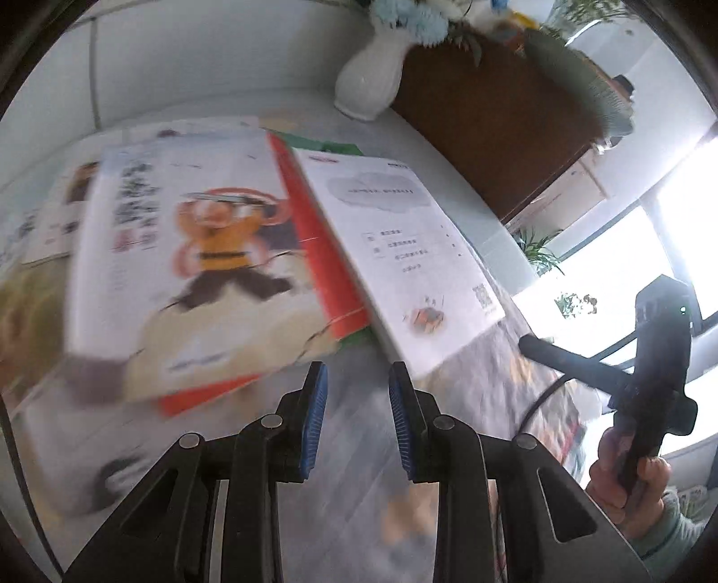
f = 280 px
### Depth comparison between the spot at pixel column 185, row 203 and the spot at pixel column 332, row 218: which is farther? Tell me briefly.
Probably the spot at pixel column 332, row 218.

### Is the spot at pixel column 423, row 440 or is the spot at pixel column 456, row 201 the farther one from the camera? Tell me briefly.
The spot at pixel column 456, row 201, by depth.

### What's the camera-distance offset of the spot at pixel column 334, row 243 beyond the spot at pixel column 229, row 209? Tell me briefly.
3.4 cm behind.

